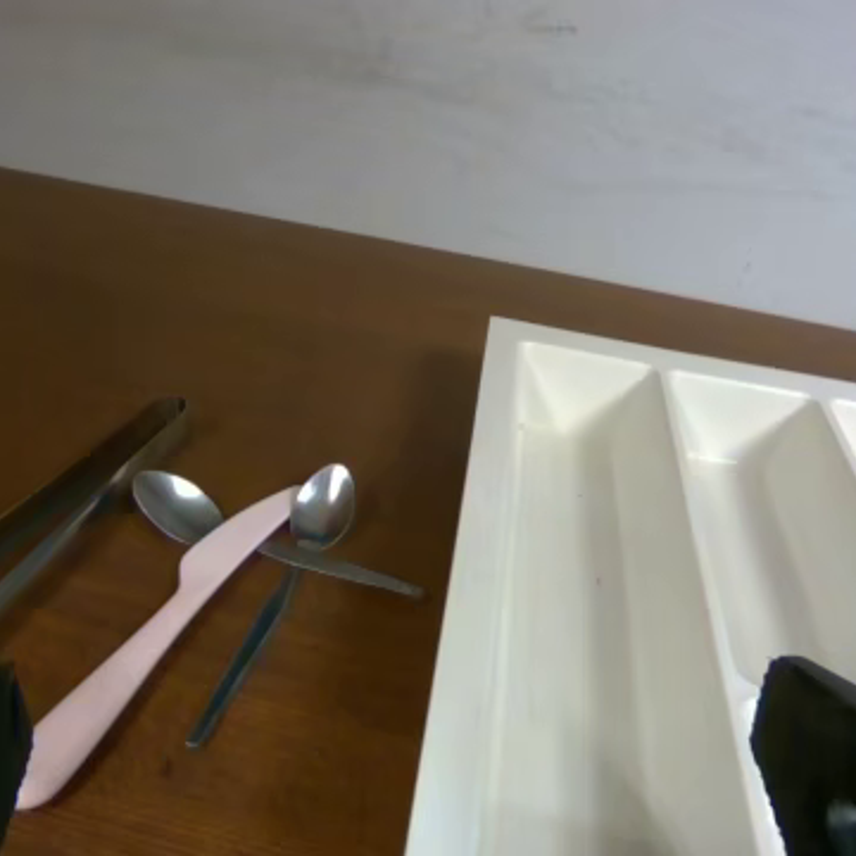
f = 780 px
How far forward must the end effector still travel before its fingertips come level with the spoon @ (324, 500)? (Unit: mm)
212 millimetres
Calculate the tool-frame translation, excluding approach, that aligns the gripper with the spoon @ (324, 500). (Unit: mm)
31 millimetres left, 100 millimetres down
